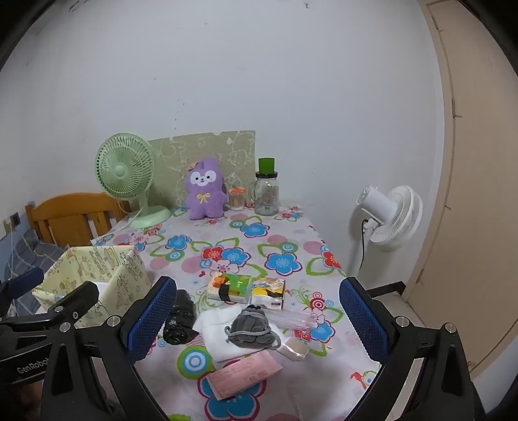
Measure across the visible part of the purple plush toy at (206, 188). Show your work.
Actual size ≈ 13.1 cm
Edges: (185, 190), (222, 187)
Size in the image = √((222 − 185)² + (190 − 187)²) = 37 px
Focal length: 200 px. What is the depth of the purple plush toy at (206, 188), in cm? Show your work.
Depth = focal length × actual size / size in the image = 200 × 13.1 / 37 = 70.8 cm
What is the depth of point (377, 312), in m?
0.071
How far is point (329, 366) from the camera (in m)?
0.204
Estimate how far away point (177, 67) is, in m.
0.545
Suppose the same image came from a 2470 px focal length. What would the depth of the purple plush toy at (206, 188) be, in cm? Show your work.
Depth = focal length × actual size / size in the image = 2470 × 13.1 / 37 = 874.5 cm
